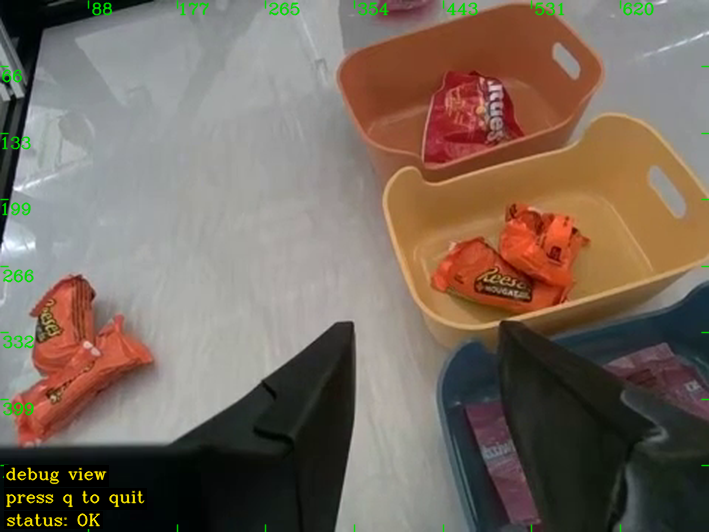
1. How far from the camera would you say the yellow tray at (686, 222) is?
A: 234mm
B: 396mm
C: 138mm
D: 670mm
A
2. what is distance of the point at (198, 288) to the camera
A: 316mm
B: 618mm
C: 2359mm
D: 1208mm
A
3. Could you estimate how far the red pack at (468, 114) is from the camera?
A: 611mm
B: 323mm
B
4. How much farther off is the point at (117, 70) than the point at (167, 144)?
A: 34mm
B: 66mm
B
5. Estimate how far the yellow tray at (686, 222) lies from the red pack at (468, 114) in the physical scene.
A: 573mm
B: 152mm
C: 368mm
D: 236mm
B
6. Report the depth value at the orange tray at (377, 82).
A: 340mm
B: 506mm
A
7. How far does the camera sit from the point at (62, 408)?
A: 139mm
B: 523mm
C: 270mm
C
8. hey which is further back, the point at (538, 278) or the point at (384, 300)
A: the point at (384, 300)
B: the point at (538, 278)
A
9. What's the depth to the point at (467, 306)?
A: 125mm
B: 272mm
B
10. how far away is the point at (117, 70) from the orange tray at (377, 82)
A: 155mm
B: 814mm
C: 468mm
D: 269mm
D
